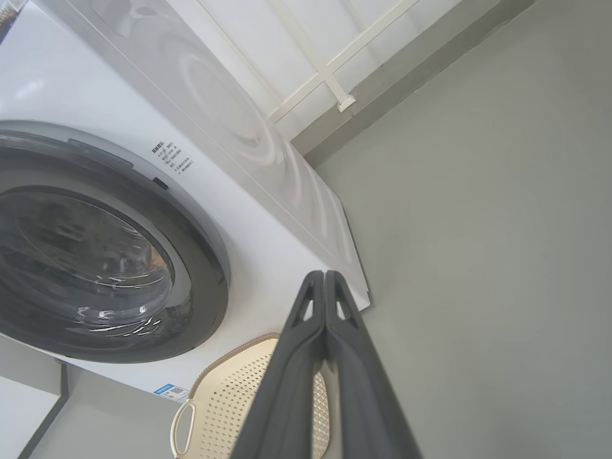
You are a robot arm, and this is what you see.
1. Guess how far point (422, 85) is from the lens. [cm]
98.8 cm
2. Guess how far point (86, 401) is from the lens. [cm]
127.9 cm
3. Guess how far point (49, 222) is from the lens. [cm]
46.8 cm
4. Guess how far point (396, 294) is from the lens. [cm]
59.0 cm
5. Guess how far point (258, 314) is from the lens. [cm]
58.8 cm
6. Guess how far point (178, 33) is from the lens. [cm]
55.1 cm
